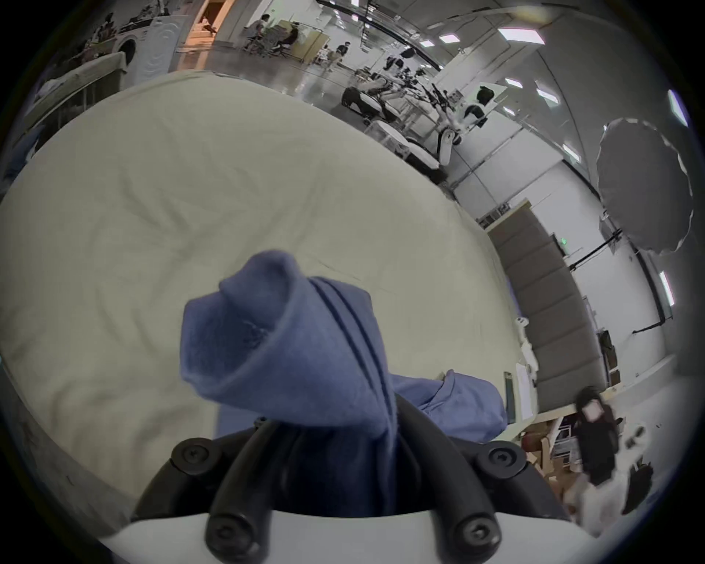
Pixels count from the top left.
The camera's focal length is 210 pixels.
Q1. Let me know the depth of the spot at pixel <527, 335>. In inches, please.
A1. About 30.0 inches.

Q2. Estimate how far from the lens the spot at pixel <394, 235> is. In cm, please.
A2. Looks like 44.1 centimetres.

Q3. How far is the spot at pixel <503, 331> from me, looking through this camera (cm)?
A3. Approximately 58.9 centimetres.

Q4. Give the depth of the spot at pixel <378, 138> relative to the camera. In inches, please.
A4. Maybe 47.8 inches.

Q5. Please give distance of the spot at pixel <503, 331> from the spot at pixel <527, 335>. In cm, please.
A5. Roughly 38.3 centimetres.

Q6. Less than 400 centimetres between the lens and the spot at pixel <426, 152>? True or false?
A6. true

